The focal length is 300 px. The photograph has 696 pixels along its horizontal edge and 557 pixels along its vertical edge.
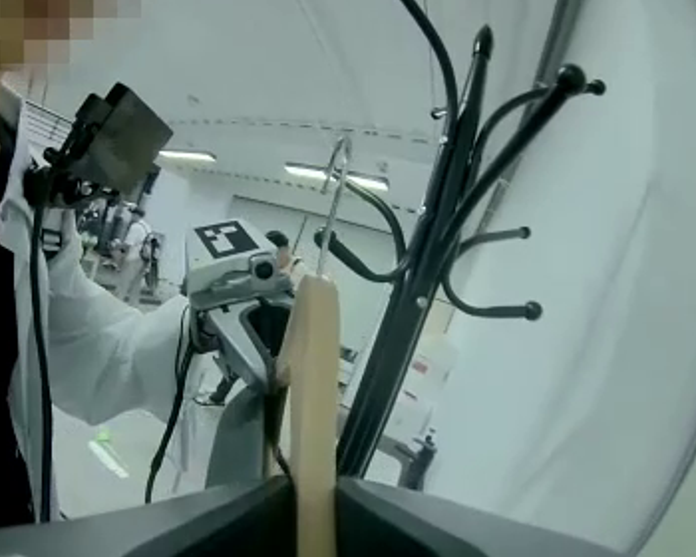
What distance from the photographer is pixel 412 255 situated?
33.5cm

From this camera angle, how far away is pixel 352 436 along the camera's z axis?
32.8cm

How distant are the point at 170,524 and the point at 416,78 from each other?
245.6 cm

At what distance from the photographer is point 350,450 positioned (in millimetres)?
325

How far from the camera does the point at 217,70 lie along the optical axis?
2381 mm

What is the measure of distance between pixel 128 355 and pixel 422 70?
7.520 feet

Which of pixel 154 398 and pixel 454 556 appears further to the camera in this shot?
pixel 154 398

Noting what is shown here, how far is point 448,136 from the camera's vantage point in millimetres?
347

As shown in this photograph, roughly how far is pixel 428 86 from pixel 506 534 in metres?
2.474

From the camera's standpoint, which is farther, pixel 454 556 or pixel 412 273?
pixel 412 273

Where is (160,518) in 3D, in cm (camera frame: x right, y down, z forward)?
(-4.7, 5.8, 5.2)

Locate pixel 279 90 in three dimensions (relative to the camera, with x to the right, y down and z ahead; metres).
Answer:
(-0.588, -1.720, 2.541)

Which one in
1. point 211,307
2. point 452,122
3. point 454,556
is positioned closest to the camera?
point 454,556

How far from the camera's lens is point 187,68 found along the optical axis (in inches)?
93.86

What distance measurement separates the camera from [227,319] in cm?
23.5

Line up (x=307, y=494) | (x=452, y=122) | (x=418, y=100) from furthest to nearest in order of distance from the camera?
(x=418, y=100)
(x=452, y=122)
(x=307, y=494)

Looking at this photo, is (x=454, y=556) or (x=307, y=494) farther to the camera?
(x=307, y=494)

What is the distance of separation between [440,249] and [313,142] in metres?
3.347

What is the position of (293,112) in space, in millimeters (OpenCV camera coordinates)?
(-518, -1668, 2863)

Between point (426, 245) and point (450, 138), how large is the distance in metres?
0.136

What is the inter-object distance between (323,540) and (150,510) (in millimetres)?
58

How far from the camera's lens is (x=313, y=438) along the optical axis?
9.4 cm

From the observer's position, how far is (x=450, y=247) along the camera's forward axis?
327 millimetres
